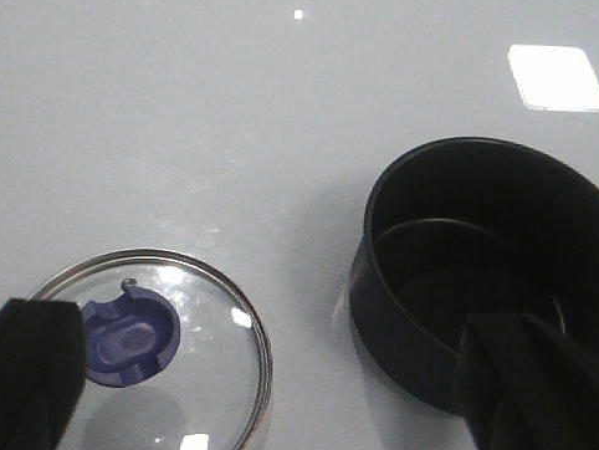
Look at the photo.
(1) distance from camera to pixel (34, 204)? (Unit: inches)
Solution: 17.3 inches.
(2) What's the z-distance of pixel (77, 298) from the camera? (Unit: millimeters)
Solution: 404 millimeters.
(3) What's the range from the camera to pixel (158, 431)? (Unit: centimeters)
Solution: 36.4 centimeters.
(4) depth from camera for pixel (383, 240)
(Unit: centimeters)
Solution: 45.2 centimeters.
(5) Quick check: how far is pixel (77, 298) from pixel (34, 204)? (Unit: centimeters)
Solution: 8.7 centimeters.
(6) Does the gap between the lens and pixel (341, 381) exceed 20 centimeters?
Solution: Yes.
